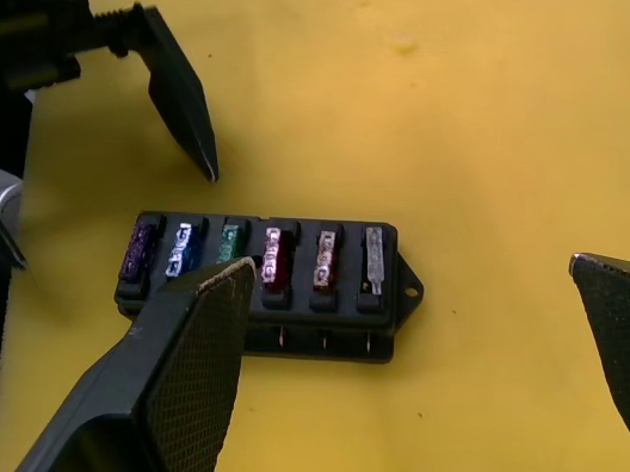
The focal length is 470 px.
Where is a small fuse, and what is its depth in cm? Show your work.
Position in the image: (376, 268)
Edge pixels: (374, 226), (376, 294)
Apparent size = √((376 − 374)² + (294 − 226)²) = 68 px
Actual size ≈ 2.4 cm
Depth = focal length × actual size / apparent size = 470 × 2.4 / 68 = 16.6 cm
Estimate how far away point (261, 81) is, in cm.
22.7
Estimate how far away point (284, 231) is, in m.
0.16
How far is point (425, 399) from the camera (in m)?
0.16
